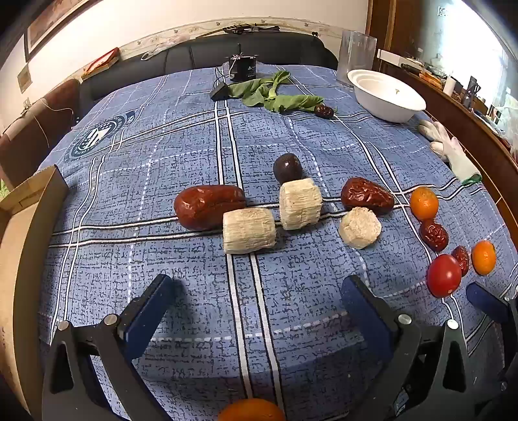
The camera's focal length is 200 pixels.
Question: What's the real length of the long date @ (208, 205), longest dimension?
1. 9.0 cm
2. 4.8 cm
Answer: 2

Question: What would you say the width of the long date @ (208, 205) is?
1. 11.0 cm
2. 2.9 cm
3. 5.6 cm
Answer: 2

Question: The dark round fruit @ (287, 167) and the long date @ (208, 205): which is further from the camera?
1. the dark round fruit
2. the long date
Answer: 1

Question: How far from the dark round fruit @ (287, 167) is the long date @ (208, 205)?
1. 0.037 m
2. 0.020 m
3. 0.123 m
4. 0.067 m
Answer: 4

